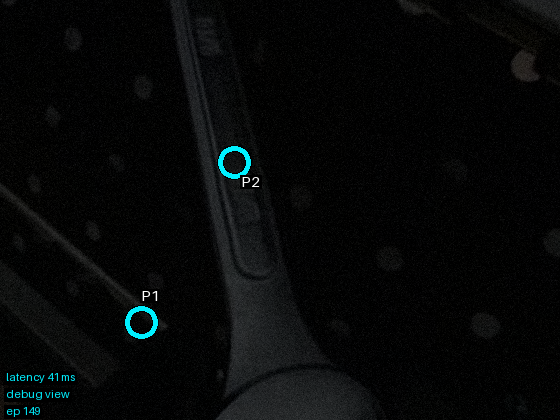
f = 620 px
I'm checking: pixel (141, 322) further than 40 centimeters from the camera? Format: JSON {"result": false}
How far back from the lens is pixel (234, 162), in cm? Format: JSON {"result_cm": 10.4}
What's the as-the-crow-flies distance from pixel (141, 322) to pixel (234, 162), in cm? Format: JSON {"result_cm": 15.4}
